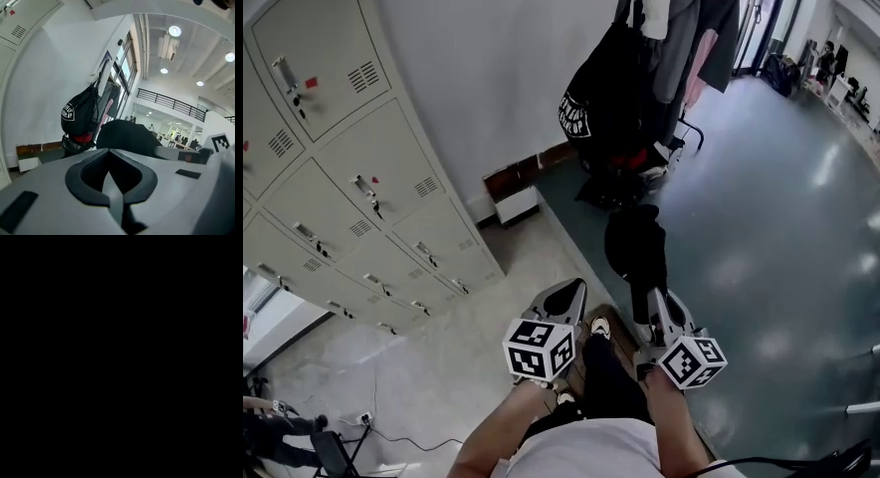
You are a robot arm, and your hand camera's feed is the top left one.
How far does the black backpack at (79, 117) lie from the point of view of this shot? 541 millimeters
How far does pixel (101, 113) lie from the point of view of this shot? 953 millimeters
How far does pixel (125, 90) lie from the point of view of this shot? 4121 millimeters
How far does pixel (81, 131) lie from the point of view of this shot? 573 millimeters
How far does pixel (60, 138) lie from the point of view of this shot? 1084 millimeters
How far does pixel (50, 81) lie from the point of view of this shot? 647 millimeters
